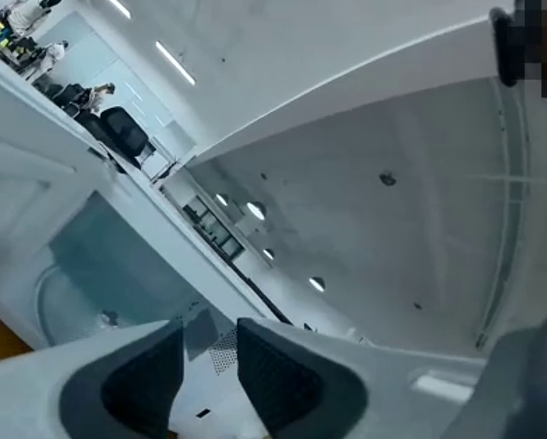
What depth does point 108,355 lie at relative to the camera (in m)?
0.052

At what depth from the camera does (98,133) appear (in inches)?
35.61

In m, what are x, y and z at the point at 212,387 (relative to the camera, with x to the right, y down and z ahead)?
(-0.071, 0.236, 0.238)

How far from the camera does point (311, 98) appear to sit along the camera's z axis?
1377mm

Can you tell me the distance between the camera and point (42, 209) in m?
0.099

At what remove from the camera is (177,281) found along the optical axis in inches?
17.03

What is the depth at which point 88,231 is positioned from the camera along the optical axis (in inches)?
12.31

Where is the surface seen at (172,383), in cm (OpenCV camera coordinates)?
(-4.7, 8.7, 8.4)

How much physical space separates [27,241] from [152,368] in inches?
6.74

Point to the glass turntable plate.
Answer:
[83,285]

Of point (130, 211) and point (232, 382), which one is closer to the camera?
point (130, 211)

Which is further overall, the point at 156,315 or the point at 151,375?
the point at 156,315

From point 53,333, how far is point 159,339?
22.7cm

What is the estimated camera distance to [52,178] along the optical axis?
8.8 cm

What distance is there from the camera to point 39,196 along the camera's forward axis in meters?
0.088

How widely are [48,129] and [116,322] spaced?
0.350 m

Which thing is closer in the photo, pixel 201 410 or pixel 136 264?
pixel 201 410

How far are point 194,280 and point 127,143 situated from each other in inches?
49.71
